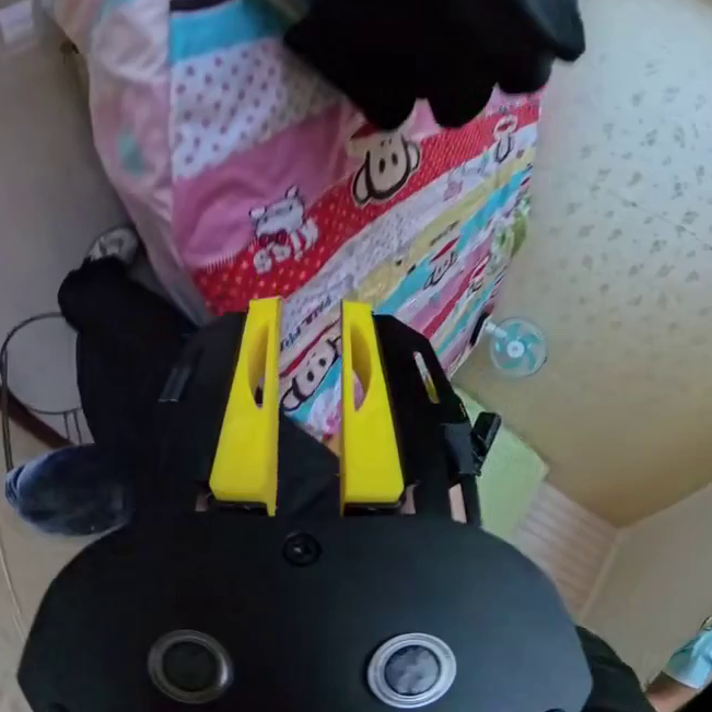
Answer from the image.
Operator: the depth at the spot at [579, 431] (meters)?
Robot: 1.926 m.
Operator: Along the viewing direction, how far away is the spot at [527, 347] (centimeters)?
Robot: 153.5 cm.
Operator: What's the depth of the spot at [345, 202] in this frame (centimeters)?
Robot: 38.5 cm.
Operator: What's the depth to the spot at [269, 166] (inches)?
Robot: 10.5 in.
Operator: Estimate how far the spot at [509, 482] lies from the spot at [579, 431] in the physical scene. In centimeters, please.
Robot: 64.0 cm.
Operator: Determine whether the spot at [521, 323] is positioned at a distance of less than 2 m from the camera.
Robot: Yes.
